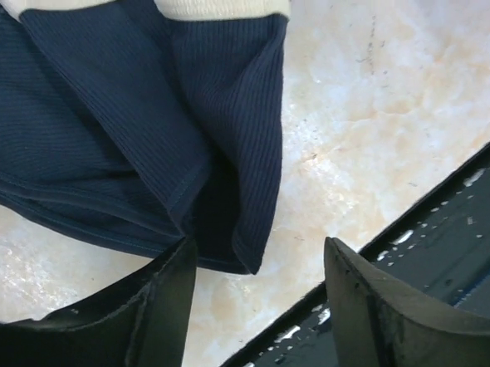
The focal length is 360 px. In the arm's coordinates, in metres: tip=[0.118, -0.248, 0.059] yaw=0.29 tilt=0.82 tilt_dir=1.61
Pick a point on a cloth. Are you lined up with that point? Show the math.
Cloth: pixel (93, 105)
Going straight down, the gripper lands at: (259, 245)
Offset right in the image ~ -0.063 m
Offset up in the image ~ 0.057 m
Image right, in the arm's axes = (cos(yaw), sin(yaw)) = (cos(0.29), sin(0.29)) = (0.958, 0.286)
Image up, in the arm's axes = (-sin(yaw), cos(yaw)) = (-0.286, 0.958)
Move = offset right * image right + offset up * image up = -0.063 * (0.958, 0.286) + 0.057 * (-0.286, 0.958) = (-0.077, 0.037) m
New position = tip + move = (0.118, -0.248) + (-0.077, 0.037) = (0.041, -0.211) m
Distance to move = sqrt((-0.077)**2 + 0.037**2) = 0.085 m
Lined up (within 0.02 m)? 0.085 >= 0.02, so no
